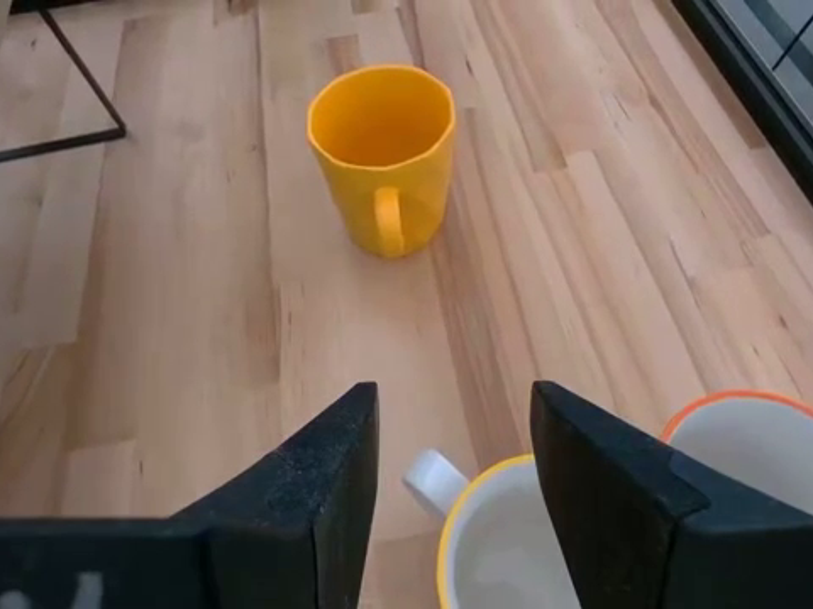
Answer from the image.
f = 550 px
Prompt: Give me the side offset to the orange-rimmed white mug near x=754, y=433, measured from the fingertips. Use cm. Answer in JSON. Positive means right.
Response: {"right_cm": 13.0}

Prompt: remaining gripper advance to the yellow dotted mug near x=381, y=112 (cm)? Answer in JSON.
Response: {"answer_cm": 28.7}

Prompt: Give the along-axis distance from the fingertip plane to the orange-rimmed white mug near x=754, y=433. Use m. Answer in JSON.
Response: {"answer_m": 0.097}

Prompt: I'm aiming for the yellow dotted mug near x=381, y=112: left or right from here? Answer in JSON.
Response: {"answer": "left"}

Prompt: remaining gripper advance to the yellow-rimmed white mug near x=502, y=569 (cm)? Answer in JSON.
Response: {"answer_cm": 9.6}

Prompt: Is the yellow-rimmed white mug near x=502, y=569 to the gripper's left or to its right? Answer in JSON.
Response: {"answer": "right"}

